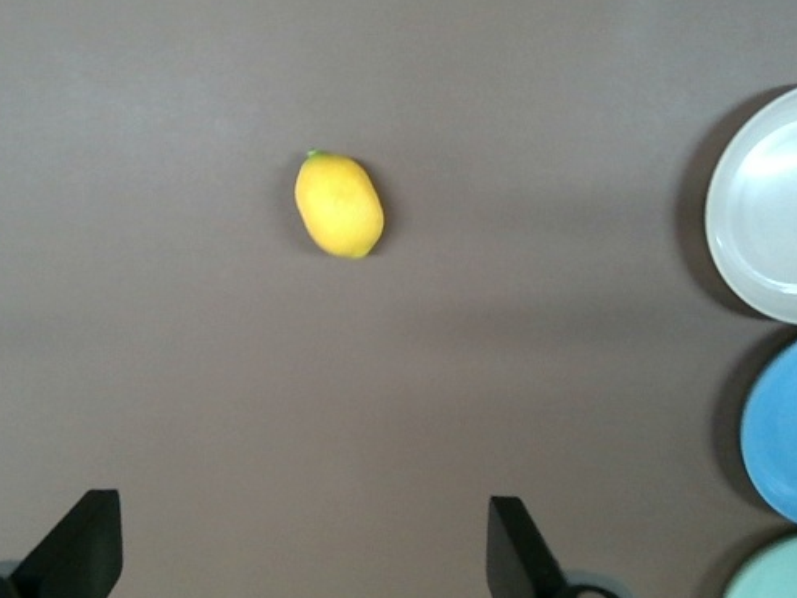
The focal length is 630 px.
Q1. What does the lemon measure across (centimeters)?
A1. Best guess: 6.0 cm.

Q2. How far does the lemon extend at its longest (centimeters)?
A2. Best guess, 9.5 cm.

